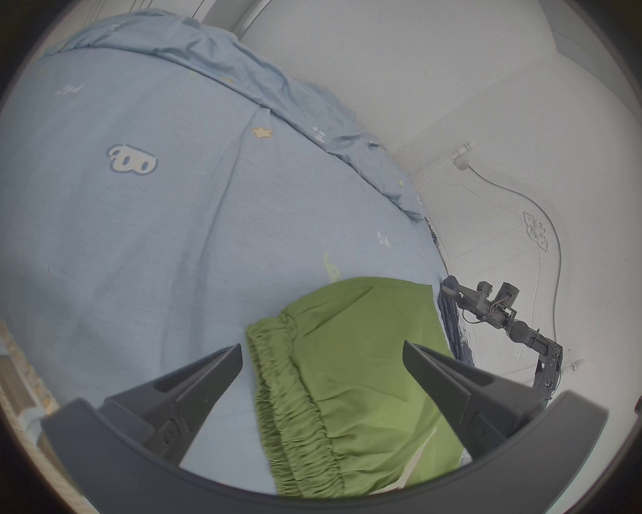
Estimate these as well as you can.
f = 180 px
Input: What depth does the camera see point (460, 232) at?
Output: Looks like 84.1 centimetres.
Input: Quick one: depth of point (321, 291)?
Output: 17.3 centimetres.
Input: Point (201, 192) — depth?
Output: Close to 13.1 centimetres.
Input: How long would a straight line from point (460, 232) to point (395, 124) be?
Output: Looks like 105.5 centimetres.
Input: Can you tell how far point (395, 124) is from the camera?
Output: Its depth is about 120.8 centimetres.
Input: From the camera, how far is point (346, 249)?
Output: I'd estimate 24.8 centimetres.
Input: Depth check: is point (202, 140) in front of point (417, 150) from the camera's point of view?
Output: yep
